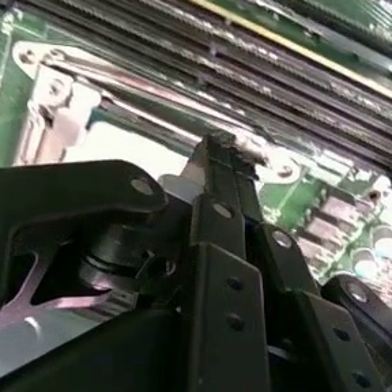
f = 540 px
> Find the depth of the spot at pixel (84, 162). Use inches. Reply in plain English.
4.3 inches or so.
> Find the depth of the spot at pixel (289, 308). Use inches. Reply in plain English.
3.9 inches or so.
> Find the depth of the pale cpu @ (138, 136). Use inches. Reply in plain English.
7.0 inches or so.
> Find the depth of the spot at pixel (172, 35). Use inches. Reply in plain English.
6.3 inches or so.
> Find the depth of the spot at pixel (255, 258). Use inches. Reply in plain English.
4.6 inches or so.
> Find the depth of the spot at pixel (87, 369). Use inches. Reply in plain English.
2.8 inches or so.
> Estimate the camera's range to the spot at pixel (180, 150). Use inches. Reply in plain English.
The depth is 7.2 inches.
